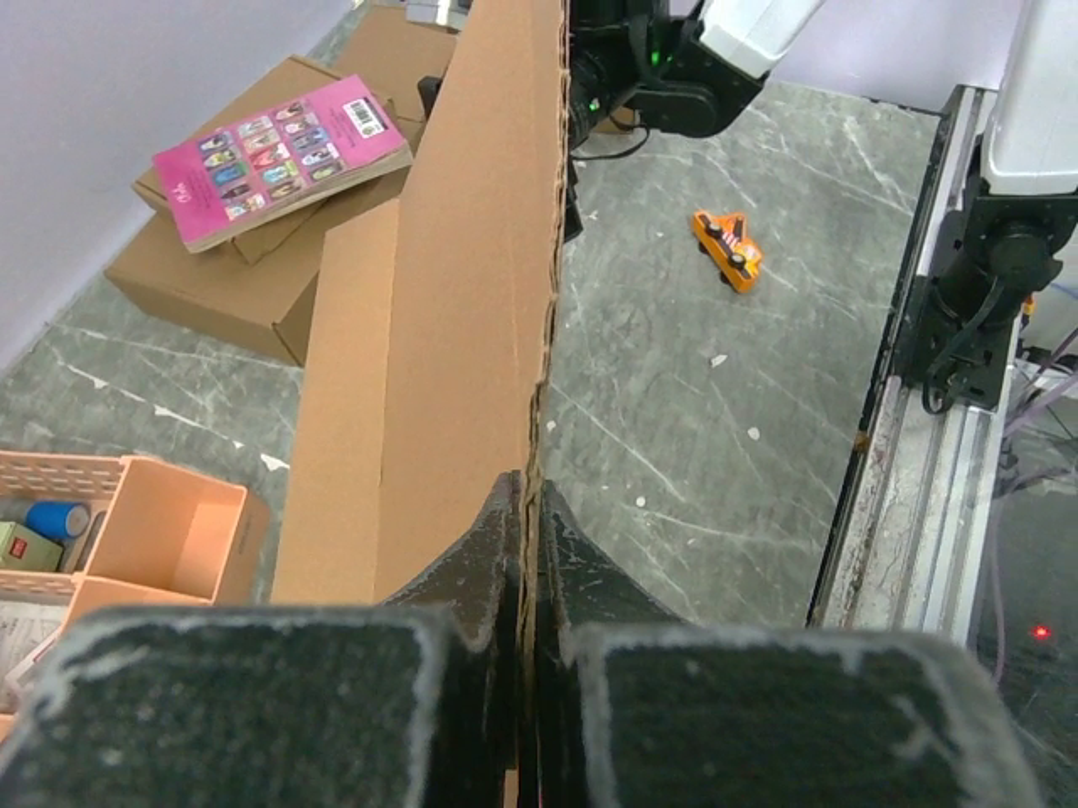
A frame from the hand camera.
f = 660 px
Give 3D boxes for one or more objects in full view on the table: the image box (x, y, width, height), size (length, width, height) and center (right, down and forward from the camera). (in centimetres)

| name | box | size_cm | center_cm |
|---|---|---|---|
| orange toy car | [691, 210, 72, 83] | [8.6, 4.5, 2.5] | [16.9, -13.7, 59.1] |

